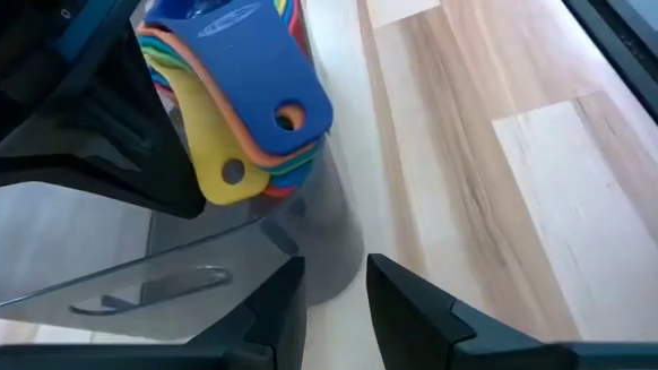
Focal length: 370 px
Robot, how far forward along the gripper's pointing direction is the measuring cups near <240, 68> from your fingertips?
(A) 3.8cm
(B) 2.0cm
A

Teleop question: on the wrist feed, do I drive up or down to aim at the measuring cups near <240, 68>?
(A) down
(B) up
B

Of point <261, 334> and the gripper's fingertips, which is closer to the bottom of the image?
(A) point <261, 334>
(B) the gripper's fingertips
A

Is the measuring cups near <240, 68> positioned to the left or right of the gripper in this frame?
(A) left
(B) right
A

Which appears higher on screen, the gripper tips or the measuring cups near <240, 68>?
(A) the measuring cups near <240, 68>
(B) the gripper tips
A

